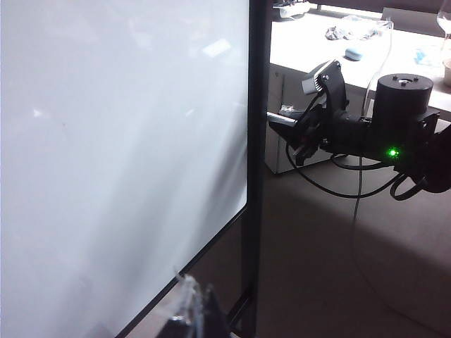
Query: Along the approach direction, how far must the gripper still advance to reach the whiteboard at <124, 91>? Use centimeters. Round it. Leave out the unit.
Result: 24
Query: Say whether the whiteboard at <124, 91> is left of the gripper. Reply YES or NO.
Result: YES.
